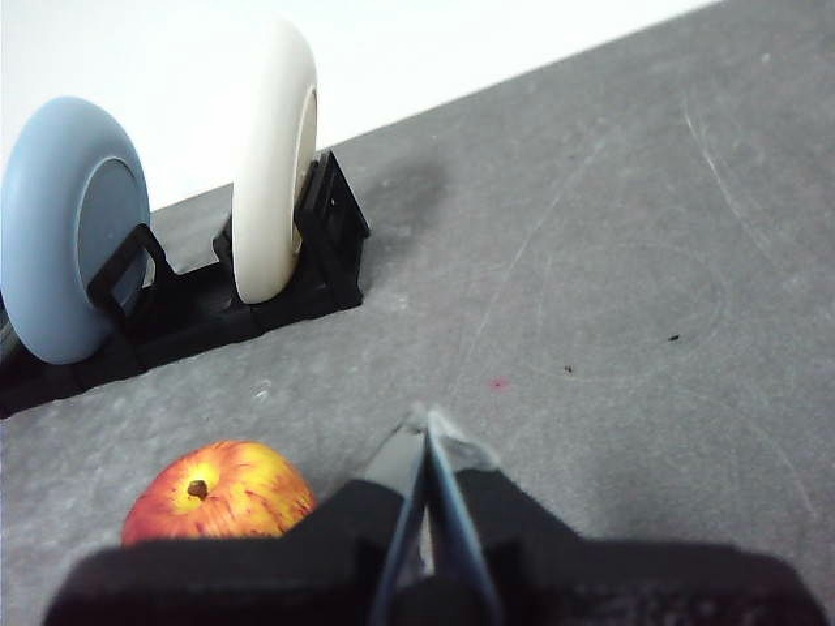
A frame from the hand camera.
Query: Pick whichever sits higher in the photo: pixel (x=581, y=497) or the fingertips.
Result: the fingertips
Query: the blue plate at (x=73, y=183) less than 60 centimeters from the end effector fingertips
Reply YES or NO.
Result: YES
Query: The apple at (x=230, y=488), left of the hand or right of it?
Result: left
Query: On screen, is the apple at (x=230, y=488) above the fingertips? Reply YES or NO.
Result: NO
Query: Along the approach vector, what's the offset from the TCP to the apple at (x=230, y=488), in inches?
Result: 2.6 inches
